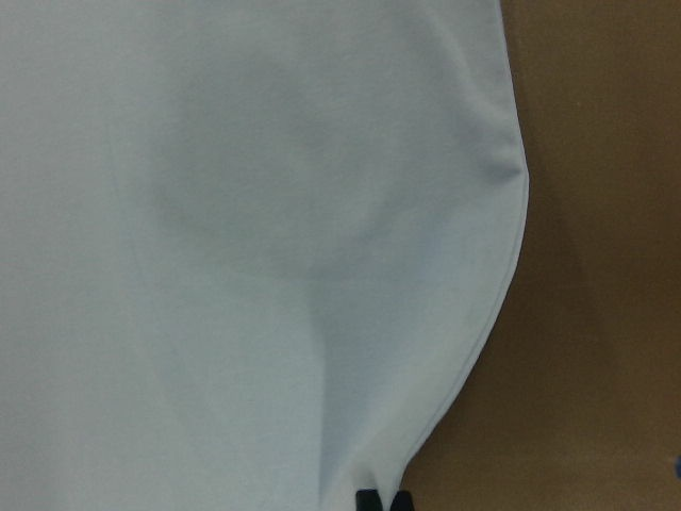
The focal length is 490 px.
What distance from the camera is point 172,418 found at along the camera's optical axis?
0.241m

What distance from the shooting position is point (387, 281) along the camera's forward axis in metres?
0.224

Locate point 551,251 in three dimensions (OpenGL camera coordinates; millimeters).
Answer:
(91, 1, -214)

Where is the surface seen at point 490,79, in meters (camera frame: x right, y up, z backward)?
(0.065, 0.077, -0.217)

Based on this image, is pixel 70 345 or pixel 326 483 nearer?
pixel 326 483

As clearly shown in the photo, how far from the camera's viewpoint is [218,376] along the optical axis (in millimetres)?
237

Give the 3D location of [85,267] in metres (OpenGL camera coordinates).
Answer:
(-0.129, -0.007, -0.248)

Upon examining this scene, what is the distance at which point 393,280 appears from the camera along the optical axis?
0.223 meters

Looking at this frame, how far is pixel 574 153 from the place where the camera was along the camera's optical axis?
213 mm

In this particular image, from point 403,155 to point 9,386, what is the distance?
0.234 meters

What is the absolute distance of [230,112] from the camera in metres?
0.236

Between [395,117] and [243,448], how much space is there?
0.171 meters

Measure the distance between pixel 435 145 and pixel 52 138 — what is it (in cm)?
19.3

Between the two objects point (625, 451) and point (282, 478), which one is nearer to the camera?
point (625, 451)

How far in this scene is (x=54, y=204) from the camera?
0.251 metres

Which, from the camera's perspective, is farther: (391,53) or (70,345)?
(70,345)

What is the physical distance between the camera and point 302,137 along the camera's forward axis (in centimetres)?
23.1

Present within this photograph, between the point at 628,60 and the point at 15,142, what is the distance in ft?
0.972

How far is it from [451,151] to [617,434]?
141mm

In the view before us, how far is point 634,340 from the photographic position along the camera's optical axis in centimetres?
20.8

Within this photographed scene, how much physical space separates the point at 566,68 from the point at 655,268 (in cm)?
9.4
